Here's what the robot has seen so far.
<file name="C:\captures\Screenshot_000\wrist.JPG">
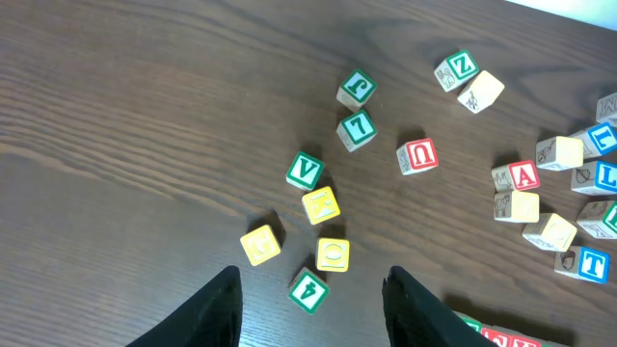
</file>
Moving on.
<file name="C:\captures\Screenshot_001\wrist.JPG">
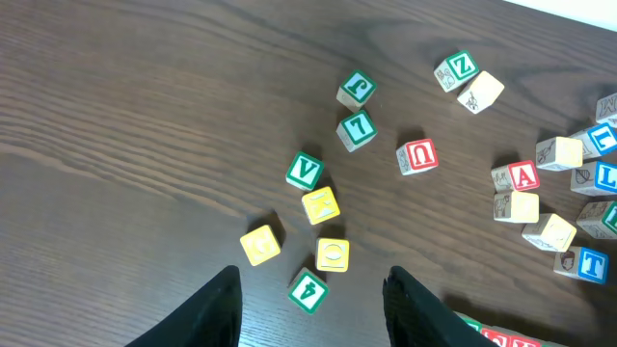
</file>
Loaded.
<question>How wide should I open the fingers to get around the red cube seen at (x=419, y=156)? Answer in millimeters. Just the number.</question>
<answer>42</answer>
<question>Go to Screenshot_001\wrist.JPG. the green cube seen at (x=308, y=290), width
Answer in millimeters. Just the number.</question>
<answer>33</answer>
